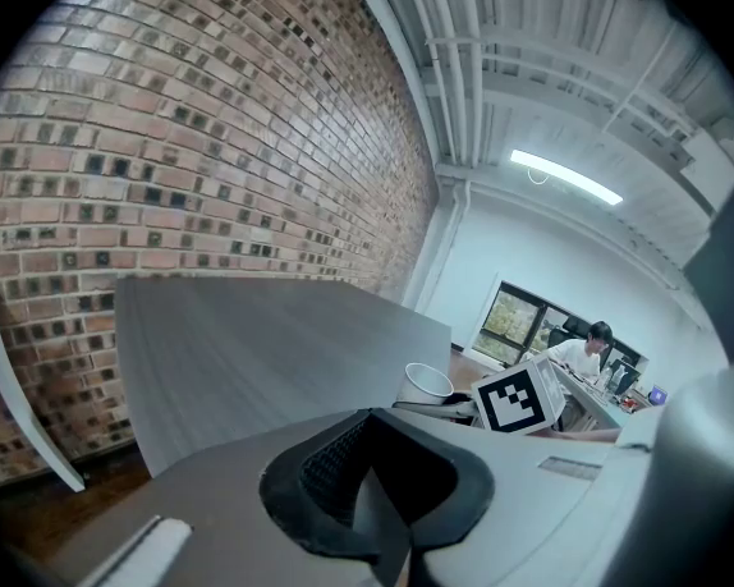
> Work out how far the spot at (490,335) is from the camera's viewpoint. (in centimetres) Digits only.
280.5
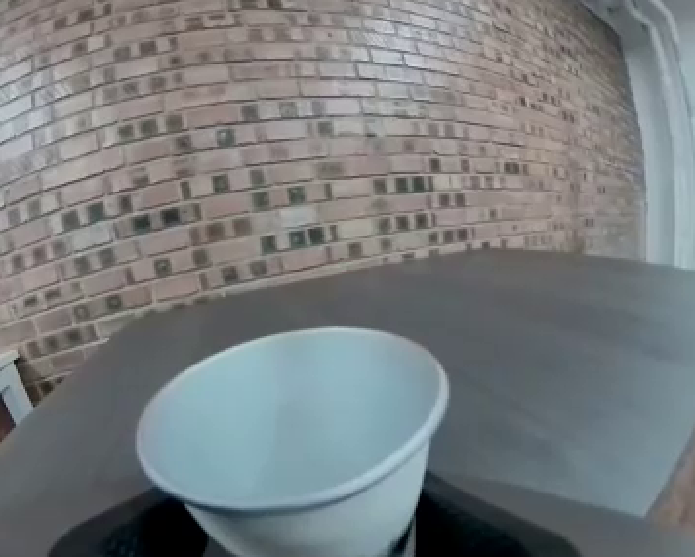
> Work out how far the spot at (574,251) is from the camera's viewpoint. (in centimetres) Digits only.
140.4
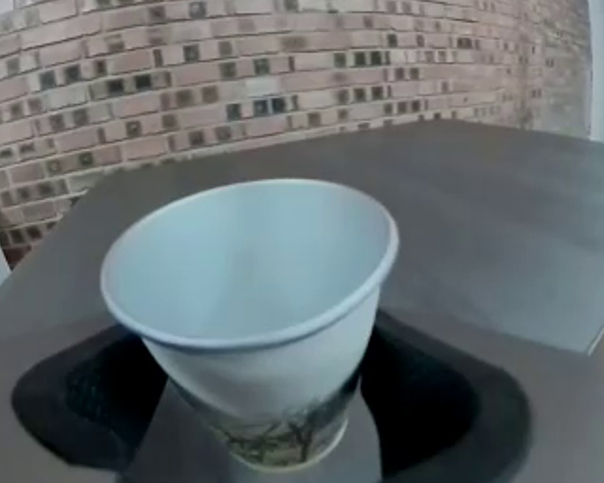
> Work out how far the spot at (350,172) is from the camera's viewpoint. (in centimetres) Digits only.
51.1
